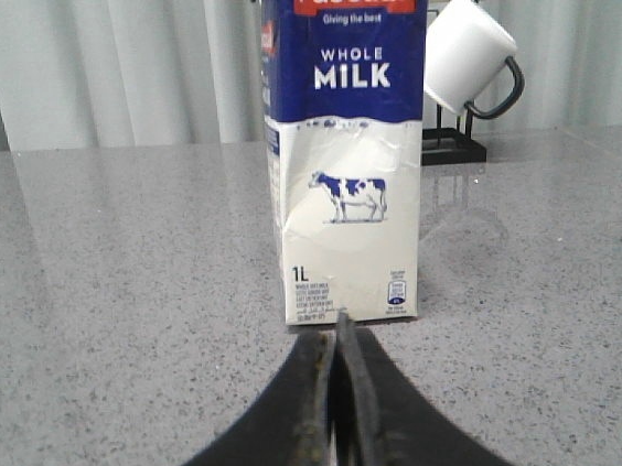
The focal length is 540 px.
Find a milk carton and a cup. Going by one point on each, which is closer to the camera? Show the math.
Milk carton: at (342, 60), depth: about 24.8 cm
Cup: at (469, 46), depth: about 52.2 cm
Comparison: 24.8 < 52.2
Closer to the camera: milk carton
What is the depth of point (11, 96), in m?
0.715
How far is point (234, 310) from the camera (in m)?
0.320
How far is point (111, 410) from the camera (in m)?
0.242
